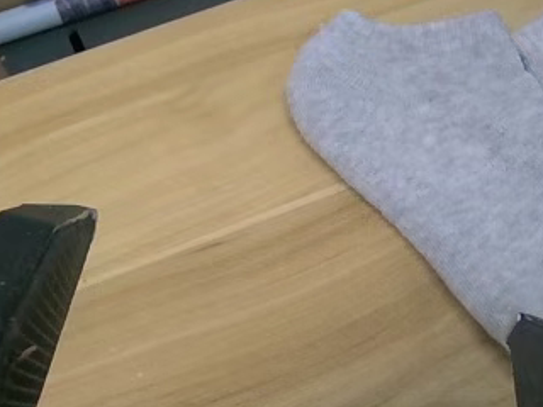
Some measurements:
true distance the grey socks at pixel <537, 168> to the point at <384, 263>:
6.5 cm
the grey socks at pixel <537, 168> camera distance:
23.2 cm
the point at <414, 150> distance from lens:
23.9 cm
